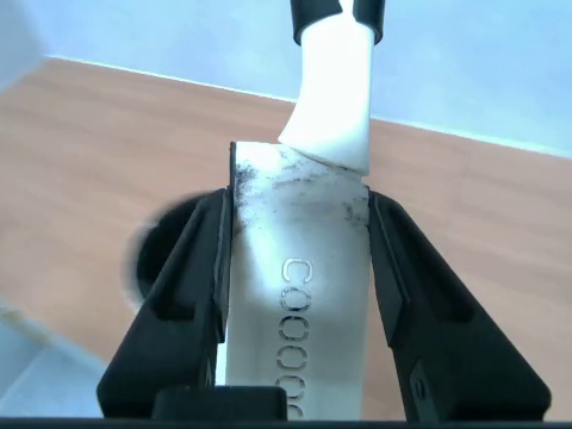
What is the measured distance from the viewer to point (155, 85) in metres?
0.897

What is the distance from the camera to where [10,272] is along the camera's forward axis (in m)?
0.618

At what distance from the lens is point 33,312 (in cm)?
56.2

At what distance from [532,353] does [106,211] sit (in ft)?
2.223

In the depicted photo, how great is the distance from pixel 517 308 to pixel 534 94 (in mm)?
302

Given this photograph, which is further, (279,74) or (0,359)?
(0,359)

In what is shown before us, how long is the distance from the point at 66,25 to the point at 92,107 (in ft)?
0.667

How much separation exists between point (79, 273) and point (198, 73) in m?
0.473

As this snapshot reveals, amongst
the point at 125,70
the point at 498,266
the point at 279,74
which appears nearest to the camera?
the point at 498,266

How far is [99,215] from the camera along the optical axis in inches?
27.08

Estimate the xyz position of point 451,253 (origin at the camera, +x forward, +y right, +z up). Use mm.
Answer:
(565, 236, -56)

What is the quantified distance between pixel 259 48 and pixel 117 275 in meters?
0.465

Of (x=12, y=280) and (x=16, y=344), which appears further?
(x=16, y=344)

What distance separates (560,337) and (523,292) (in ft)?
0.213

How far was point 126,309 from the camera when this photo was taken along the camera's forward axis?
0.548 metres

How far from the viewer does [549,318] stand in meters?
0.489

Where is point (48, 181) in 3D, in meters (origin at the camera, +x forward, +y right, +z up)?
(0.771, -0.487, 0.067)

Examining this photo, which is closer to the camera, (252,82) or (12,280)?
(12,280)

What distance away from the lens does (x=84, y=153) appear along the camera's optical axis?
82.5 centimetres

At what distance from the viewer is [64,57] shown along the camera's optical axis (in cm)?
100.4

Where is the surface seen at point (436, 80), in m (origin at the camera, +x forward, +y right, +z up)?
(0.608, 0.232, 0.207)

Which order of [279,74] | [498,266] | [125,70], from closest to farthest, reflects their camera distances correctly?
[498,266]
[279,74]
[125,70]

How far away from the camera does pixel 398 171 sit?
0.647 metres
